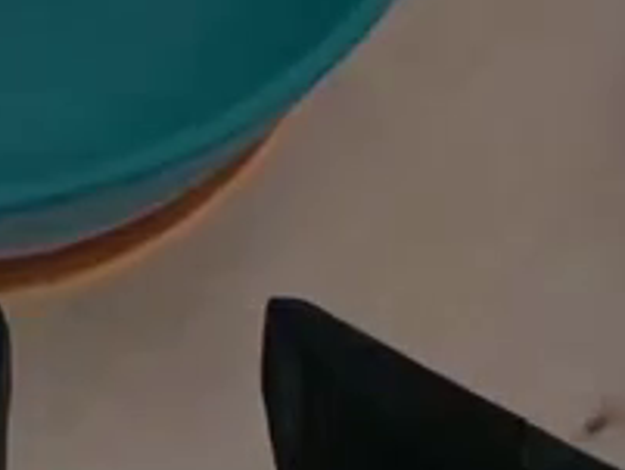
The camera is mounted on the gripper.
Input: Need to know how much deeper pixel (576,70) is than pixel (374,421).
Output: 242 millimetres
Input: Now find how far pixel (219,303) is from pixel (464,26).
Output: 110 millimetres
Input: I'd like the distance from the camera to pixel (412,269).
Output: 310 millimetres
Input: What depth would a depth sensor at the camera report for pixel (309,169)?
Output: 302 millimetres
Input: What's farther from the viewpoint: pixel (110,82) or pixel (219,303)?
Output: Pixel (219,303)
